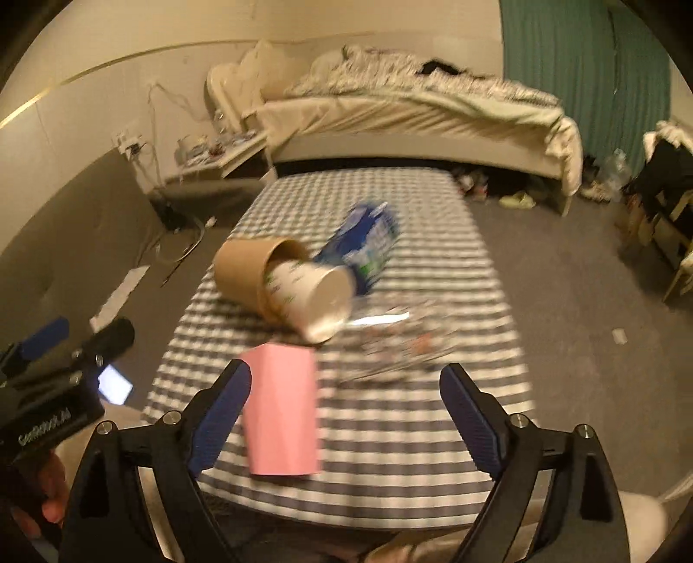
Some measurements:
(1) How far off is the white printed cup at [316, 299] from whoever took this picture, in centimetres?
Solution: I'd say 23.0 cm.
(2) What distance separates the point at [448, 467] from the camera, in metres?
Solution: I'd say 0.166 m.
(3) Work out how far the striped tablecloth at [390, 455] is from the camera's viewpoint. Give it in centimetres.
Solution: The camera is 18.2 cm from the striped tablecloth at [390, 455].
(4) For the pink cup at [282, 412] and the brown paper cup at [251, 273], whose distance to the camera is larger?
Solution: The farther one is the brown paper cup.
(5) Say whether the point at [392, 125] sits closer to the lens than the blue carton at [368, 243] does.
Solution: No.
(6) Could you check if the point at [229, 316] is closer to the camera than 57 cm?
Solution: Yes.
